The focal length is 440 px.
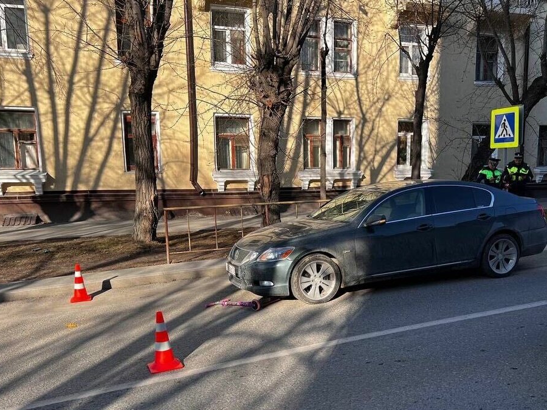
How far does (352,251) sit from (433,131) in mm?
12257

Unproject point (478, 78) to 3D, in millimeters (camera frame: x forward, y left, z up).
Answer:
(16688, -8086, 4979)

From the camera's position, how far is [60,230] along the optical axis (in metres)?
12.4

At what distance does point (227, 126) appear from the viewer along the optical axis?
14.9 m

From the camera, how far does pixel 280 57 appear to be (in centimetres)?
880

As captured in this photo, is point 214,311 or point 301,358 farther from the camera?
point 214,311

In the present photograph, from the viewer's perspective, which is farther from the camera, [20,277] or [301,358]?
[20,277]

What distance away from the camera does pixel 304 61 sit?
15.1m

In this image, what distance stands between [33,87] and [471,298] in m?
13.5

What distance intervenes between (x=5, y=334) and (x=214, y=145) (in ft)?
33.4

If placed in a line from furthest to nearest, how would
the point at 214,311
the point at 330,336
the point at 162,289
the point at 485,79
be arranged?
1. the point at 485,79
2. the point at 162,289
3. the point at 214,311
4. the point at 330,336

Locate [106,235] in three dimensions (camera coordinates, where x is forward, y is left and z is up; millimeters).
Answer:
(11127, 4160, -774)

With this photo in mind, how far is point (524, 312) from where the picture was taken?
4.75 m

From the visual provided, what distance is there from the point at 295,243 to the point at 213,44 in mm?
10885

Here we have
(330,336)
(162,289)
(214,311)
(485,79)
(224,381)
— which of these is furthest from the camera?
(485,79)

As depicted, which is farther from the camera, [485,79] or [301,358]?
[485,79]

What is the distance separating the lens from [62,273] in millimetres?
7778

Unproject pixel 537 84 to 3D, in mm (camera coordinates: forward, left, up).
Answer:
(12001, -7545, 3437)

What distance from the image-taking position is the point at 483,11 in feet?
37.9

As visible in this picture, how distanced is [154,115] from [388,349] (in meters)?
12.1

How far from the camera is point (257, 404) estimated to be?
3239 millimetres

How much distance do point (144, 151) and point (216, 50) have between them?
6.54 m

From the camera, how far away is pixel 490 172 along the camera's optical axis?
10.8 m
